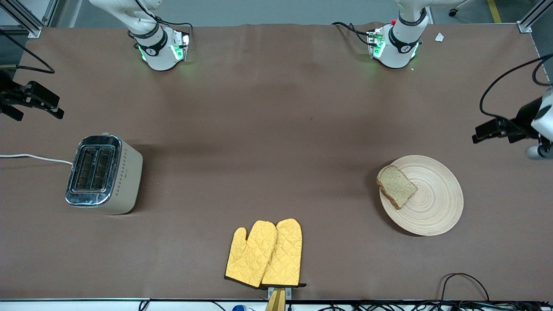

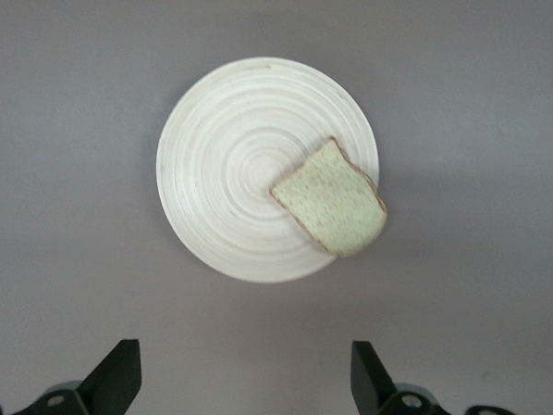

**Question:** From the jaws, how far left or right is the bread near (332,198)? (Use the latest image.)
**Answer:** Right 9.7 centimetres

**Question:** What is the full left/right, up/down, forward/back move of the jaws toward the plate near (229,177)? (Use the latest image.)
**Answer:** Left 4.6 centimetres, then up 10.1 centimetres, then forward 36.1 centimetres

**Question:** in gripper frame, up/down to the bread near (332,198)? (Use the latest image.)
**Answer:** Up 7.1 centimetres

